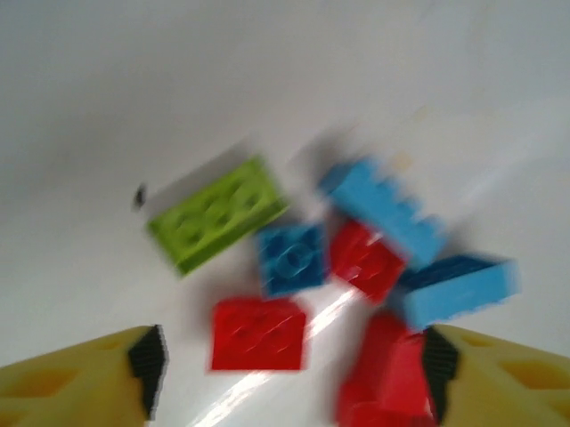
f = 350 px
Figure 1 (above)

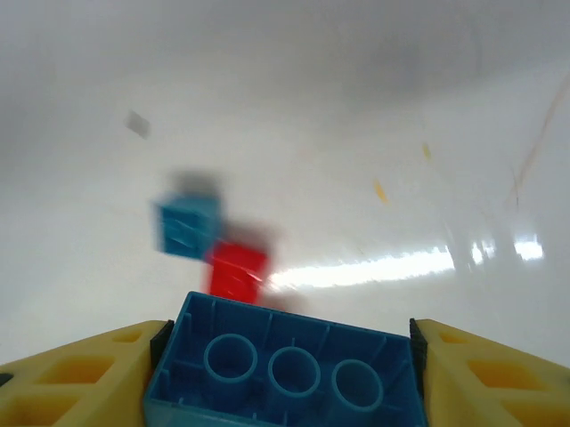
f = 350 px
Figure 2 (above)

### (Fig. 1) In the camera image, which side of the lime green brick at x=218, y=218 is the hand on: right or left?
Right.

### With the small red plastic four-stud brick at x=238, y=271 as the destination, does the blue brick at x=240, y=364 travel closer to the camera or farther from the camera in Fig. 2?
Farther.

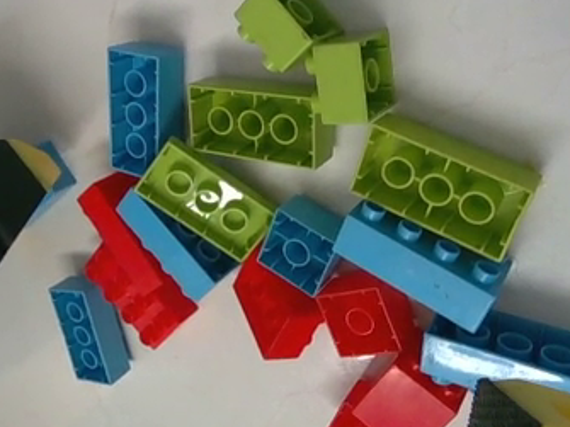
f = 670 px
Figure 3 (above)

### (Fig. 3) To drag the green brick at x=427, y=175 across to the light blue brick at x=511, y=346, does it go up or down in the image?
Down.

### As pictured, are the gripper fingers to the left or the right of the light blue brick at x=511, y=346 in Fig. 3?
Left.

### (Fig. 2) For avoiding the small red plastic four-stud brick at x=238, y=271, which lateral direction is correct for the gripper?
Right.

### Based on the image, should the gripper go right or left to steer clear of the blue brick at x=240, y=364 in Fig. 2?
Right.

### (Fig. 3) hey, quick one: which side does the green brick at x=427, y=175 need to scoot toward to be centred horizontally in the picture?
Left.

